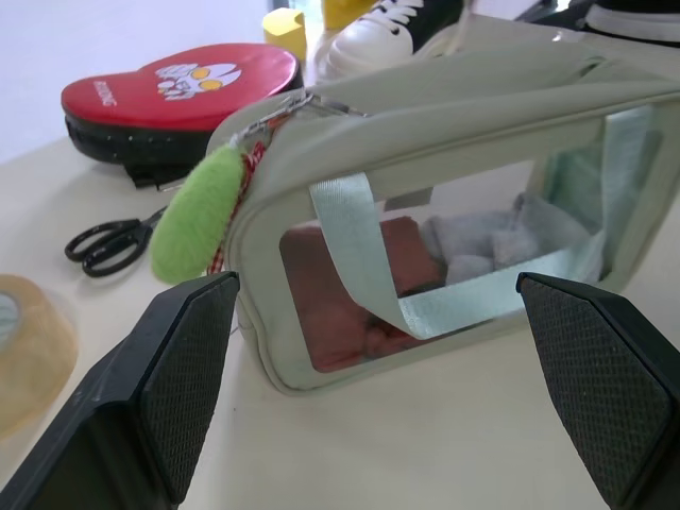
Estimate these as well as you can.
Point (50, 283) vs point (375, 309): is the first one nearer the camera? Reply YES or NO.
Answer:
NO.
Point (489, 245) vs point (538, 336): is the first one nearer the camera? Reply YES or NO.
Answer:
NO.
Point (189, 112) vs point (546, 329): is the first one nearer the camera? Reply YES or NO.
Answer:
NO.
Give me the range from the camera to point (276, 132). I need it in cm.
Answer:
19.2
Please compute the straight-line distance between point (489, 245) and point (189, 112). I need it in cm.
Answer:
30.8
